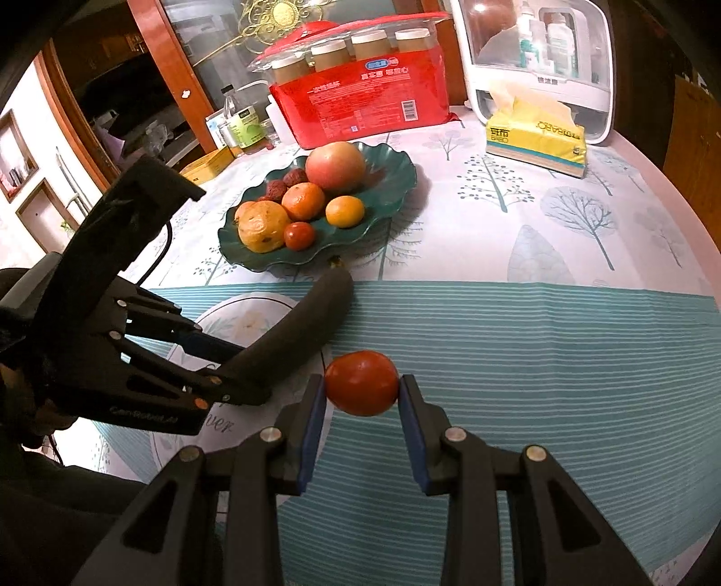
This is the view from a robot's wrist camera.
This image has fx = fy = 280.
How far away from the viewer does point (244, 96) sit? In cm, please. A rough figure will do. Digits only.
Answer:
45
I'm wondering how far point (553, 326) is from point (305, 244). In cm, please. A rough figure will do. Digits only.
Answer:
22
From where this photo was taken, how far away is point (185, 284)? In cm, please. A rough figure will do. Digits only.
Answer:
30
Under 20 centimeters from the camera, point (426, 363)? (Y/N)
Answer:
Y
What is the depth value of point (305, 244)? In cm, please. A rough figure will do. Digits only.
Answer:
25
